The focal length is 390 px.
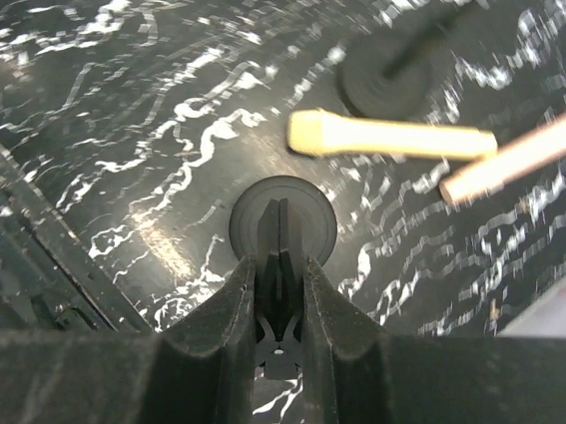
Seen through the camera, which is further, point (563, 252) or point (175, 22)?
point (563, 252)

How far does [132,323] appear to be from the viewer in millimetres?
434

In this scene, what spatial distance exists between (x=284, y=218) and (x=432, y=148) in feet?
1.133

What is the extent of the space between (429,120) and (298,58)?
168mm

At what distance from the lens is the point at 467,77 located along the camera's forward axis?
1.507 ft

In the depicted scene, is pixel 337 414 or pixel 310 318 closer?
pixel 337 414

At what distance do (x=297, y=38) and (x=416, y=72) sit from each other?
0.139m

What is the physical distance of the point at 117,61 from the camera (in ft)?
1.383

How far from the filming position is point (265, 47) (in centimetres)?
43.6

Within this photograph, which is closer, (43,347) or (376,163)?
(43,347)

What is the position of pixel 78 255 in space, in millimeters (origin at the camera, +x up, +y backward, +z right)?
(-48, -427, -224)

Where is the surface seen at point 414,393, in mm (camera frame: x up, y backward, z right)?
(-15, -31, 11)

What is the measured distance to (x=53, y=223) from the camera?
42.4cm

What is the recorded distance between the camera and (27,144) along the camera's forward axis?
416 mm

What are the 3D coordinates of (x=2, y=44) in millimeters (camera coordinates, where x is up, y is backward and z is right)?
(177, -410, -296)

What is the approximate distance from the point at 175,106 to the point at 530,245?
45.2 centimetres

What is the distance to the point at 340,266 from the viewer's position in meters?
0.452

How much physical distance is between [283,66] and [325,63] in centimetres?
4.9

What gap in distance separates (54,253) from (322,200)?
29.8 centimetres

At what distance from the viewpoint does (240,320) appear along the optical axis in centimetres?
8.6

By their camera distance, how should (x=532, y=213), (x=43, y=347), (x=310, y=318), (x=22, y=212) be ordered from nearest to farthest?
1. (x=43, y=347)
2. (x=310, y=318)
3. (x=22, y=212)
4. (x=532, y=213)

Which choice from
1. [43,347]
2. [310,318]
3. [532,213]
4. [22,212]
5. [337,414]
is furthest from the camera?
[532,213]

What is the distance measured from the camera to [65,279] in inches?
16.82
